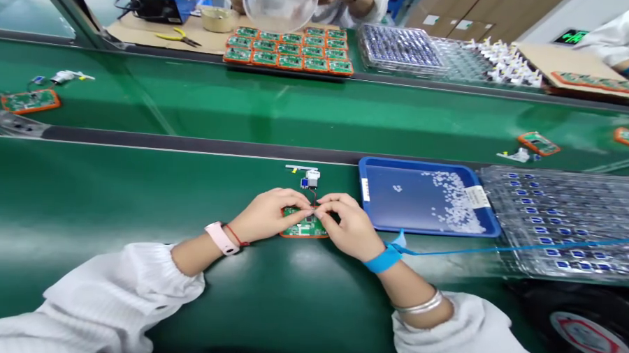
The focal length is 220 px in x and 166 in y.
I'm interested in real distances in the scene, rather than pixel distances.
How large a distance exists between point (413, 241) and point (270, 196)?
246 millimetres

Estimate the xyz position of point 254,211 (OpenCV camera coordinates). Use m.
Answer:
(-0.078, 0.060, 0.270)

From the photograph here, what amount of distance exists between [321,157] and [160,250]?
0.304m

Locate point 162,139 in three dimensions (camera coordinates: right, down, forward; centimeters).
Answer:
(-27.4, -8.9, 36.3)

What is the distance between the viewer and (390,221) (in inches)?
14.17

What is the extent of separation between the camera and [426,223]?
1.236 ft

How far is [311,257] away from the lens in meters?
0.311

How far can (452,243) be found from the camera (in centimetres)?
37.0

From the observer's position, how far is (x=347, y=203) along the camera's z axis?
312mm

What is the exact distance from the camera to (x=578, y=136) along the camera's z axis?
2160 mm

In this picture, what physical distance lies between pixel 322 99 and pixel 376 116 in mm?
180

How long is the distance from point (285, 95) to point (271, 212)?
60.4cm

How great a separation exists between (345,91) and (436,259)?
531 millimetres

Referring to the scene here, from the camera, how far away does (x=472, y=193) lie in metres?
0.425

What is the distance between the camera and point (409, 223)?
14.56 inches

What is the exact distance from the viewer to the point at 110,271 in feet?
0.662

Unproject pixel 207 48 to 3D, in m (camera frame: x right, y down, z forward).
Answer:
(-0.267, -0.425, 0.517)

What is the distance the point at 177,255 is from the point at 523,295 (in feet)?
1.531
